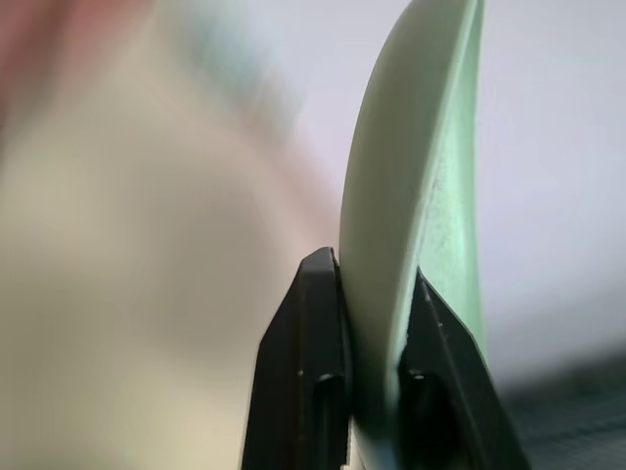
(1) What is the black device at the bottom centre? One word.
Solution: Gripper
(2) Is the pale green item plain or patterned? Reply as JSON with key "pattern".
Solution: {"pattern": "plain"}
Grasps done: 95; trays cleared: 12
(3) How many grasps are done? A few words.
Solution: 95 grasps
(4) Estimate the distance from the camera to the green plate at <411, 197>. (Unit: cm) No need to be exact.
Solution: 6 centimetres
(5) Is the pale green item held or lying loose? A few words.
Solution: Held between black jaws
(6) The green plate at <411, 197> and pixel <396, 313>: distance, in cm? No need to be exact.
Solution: 2 centimetres
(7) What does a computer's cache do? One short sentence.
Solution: It keeps often-used data close at hand so it can be fetched faster.
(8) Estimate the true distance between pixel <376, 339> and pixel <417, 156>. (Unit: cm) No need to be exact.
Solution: 3 centimetres
